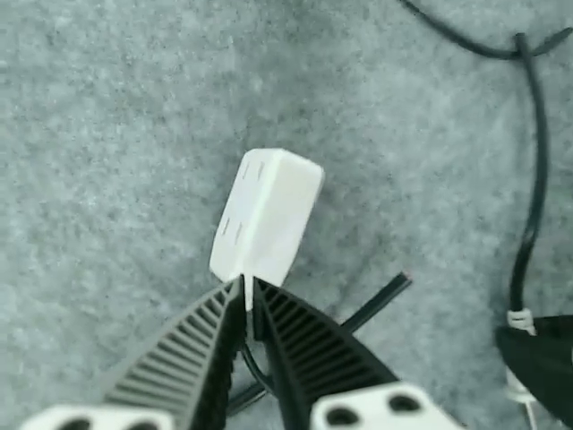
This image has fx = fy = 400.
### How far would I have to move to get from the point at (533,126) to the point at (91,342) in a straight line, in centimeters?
21.1 cm

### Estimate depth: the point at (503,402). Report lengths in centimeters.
18.6 cm

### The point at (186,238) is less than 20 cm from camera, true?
Yes

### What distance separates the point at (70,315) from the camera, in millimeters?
147 mm

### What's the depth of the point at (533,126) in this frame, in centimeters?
19.1 cm

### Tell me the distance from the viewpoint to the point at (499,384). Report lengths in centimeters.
18.6 cm

